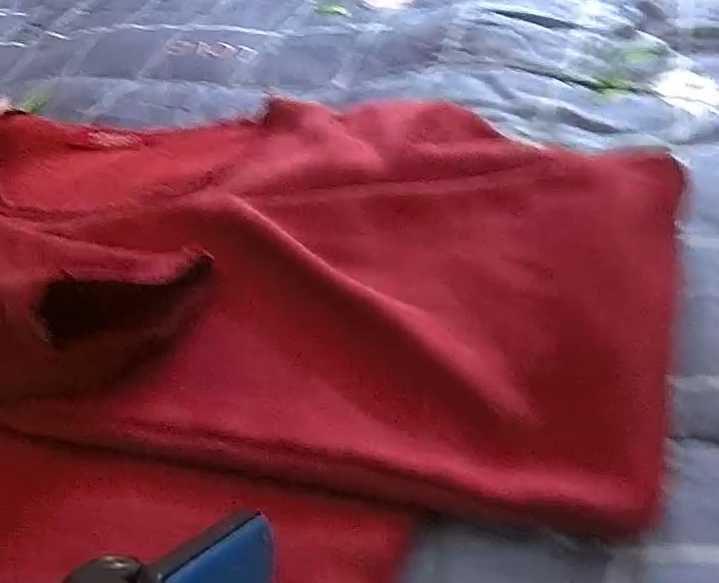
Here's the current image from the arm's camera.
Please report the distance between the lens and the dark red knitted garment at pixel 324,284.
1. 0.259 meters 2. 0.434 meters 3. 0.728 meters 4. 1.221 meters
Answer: 1.
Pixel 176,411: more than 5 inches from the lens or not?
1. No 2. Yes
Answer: 2.
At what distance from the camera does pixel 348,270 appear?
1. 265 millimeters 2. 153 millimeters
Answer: 1.
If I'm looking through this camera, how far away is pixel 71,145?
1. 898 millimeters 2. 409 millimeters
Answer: 2.
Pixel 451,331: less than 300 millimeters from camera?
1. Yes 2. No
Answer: 1.
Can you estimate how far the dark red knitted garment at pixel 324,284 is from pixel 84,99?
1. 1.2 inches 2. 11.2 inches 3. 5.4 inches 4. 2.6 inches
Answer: 2.
